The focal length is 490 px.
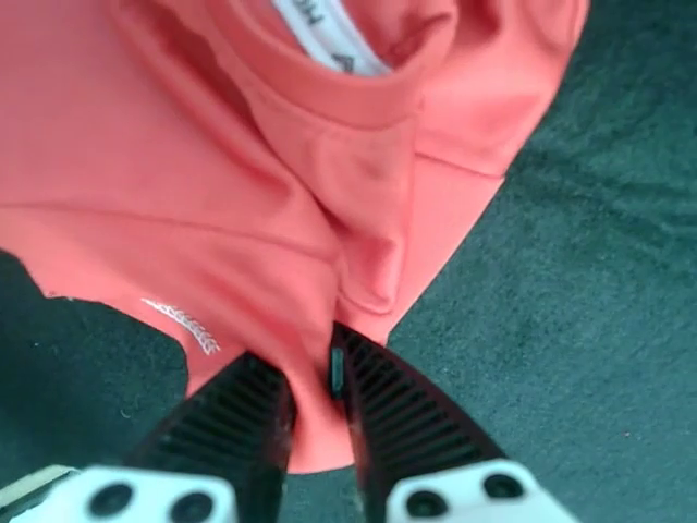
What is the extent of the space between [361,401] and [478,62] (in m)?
0.083

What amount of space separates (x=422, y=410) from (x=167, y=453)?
47 mm

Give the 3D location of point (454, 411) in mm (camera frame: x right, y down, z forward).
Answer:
(22, 30, 95)

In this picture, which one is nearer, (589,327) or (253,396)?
(253,396)

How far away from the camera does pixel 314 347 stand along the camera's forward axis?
0.399ft

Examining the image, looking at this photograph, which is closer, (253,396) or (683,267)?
(253,396)

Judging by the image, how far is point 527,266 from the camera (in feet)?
0.504

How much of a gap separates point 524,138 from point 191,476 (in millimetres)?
111

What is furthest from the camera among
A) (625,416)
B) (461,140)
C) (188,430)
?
(625,416)

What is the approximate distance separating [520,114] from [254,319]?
0.085 m

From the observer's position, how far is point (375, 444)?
0.088m

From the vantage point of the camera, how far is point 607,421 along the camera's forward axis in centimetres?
18.2

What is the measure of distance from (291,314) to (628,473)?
6.36 inches

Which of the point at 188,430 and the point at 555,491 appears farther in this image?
the point at 555,491

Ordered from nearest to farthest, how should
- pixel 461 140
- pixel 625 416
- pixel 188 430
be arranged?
pixel 188 430 → pixel 461 140 → pixel 625 416

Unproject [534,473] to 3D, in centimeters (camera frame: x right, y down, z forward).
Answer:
(7.7, 8.8, 19.8)

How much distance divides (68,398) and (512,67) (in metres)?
0.198

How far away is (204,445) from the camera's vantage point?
0.087m

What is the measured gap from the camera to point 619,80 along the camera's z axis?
12.6cm

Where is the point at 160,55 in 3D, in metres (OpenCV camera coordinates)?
(-0.045, -0.049, 0.124)

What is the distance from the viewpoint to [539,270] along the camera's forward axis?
6.06 inches

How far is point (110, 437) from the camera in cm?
20.7

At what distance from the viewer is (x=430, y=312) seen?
164 mm
